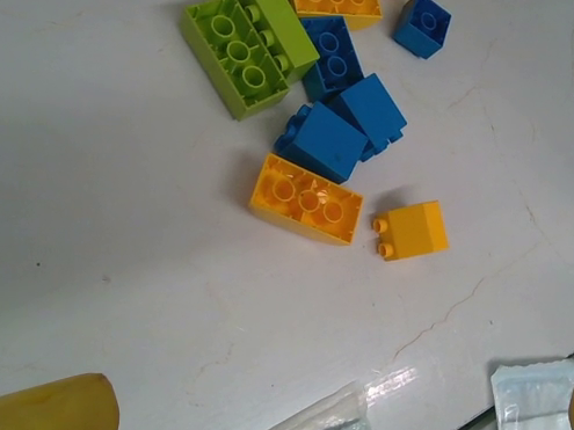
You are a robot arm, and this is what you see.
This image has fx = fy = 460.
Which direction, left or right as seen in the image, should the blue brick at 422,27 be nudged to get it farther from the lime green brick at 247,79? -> Right
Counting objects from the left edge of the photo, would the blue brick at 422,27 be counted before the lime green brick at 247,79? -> No
